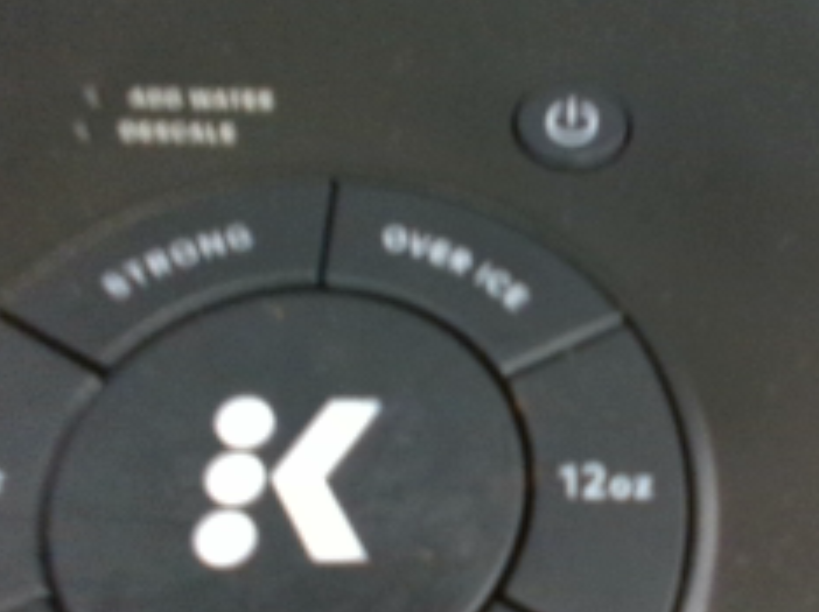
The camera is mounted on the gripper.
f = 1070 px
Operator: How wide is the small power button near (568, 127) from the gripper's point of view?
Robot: 1.1 centimetres
